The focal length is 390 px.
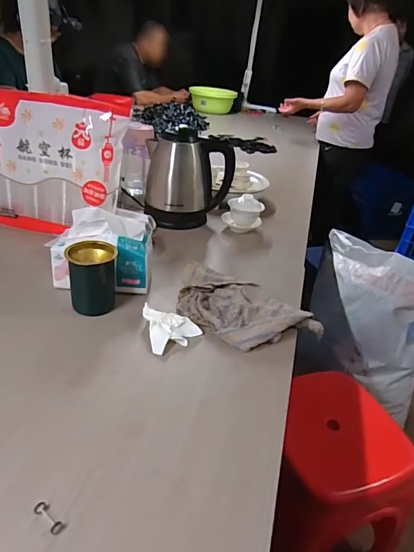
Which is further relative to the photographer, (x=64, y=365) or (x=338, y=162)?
(x=338, y=162)

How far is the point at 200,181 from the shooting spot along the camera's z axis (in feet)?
3.054

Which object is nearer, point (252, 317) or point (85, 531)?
point (85, 531)

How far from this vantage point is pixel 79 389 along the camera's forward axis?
1.612 ft

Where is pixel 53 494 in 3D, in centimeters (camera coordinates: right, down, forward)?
(-15.0, 21.3, 37.7)

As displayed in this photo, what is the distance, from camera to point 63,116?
735 millimetres

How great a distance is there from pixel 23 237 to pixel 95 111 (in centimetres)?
30.5

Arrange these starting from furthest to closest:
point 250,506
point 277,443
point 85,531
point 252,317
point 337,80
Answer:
point 337,80 > point 252,317 > point 277,443 > point 250,506 > point 85,531

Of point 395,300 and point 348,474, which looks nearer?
point 348,474

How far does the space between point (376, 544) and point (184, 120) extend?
1922mm

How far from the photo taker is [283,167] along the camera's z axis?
1568mm

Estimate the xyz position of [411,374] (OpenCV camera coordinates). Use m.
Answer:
(0.601, 0.291, 1.136)

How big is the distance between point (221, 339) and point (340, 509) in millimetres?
411

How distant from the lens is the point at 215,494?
0.397m

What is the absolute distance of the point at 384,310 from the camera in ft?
3.300

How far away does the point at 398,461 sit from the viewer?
75.3 cm

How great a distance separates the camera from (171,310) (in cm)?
65.1

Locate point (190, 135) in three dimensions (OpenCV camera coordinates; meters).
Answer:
(-0.037, -0.320, 0.878)

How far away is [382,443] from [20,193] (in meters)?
0.920

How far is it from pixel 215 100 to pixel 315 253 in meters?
1.512

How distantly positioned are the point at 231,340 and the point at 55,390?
0.252 meters

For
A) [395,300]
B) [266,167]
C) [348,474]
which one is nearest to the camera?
[348,474]

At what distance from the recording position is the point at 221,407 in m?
0.487
